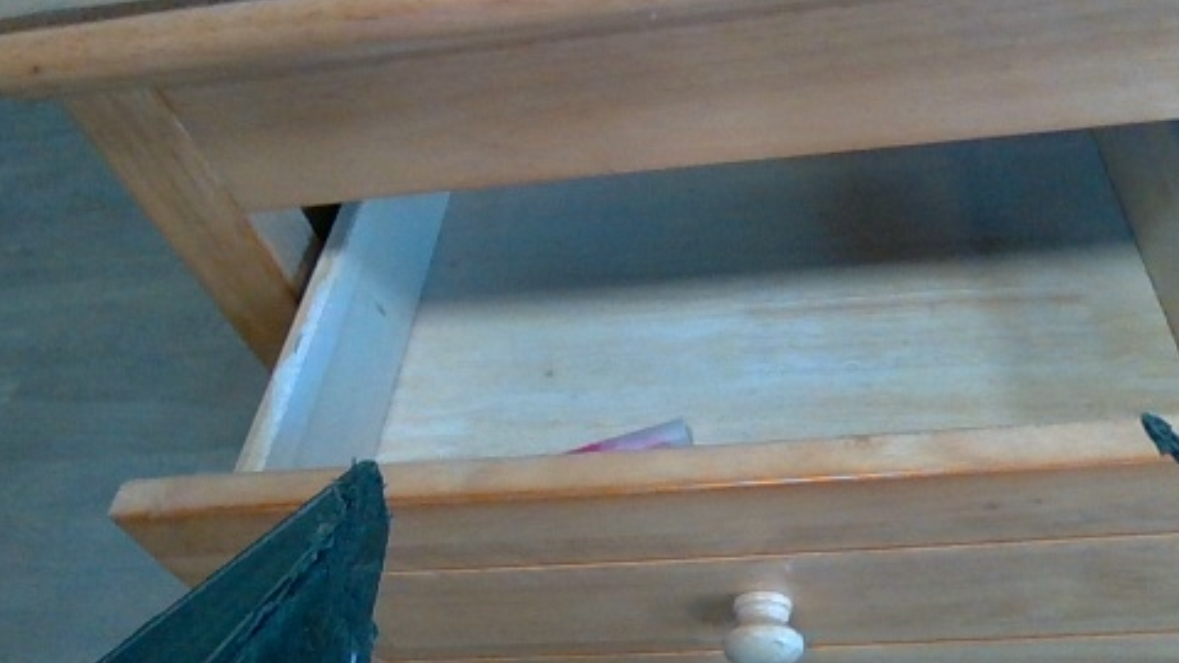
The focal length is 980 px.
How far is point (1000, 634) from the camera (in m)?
0.32
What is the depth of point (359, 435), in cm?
40.5
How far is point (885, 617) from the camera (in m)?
0.32
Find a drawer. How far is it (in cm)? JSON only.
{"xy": [912, 345], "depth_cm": 41.9}
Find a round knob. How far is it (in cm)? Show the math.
Position in the image: (765, 644)
Edge pixels: (730, 632), (797, 632)
Apparent size = 797 − 730 = 67 px
Actual size ≈ 2.0 cm
Depth = focal length × actual size / apparent size = 980 × 2.0 / 67 = 29.3 cm
